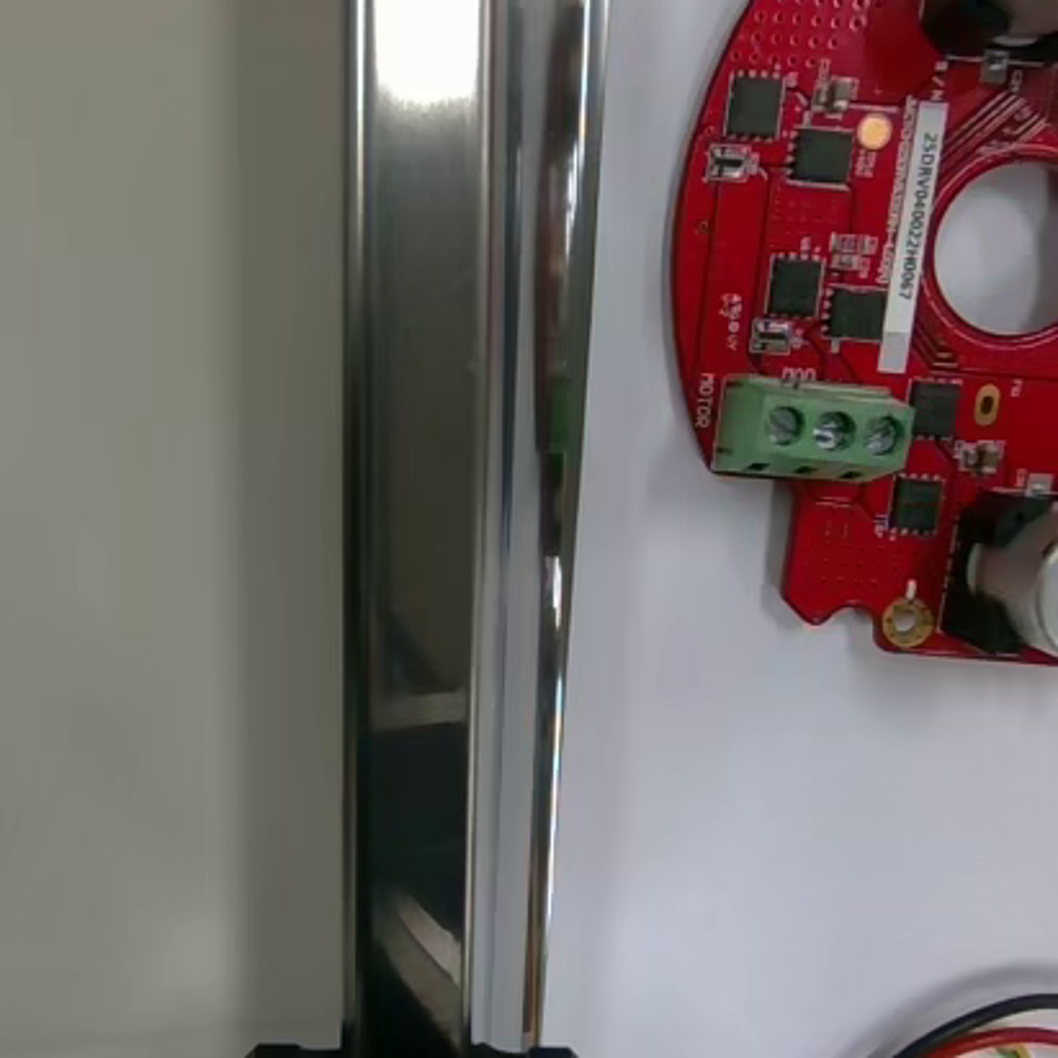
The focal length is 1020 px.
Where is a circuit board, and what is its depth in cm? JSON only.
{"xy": [814, 186], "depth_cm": 11.3}
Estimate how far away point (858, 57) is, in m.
0.111
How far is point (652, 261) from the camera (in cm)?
11.3
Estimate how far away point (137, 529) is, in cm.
11.1
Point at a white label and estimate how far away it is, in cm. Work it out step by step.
Location: (930, 124)
Edge pixels: (890, 372), (933, 103)
Span in the image = sqrt((933 - 890)**2 + (372 - 103)**2) = 272 px
True span ~ 3.0 cm
Depth = focal length * true span / span in the image = 1020 * 3.0 / 272 = 11.2 cm
